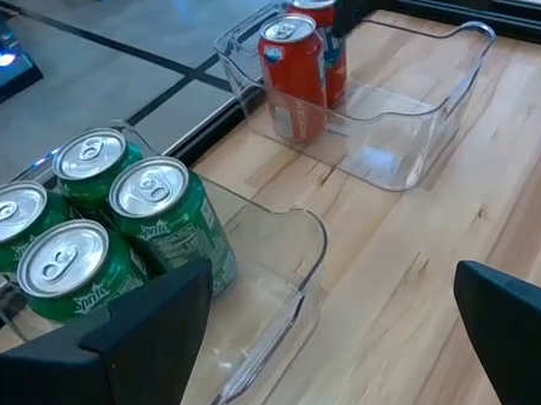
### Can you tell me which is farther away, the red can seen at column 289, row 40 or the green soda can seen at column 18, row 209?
The red can.

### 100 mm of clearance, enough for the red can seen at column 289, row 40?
Yes.

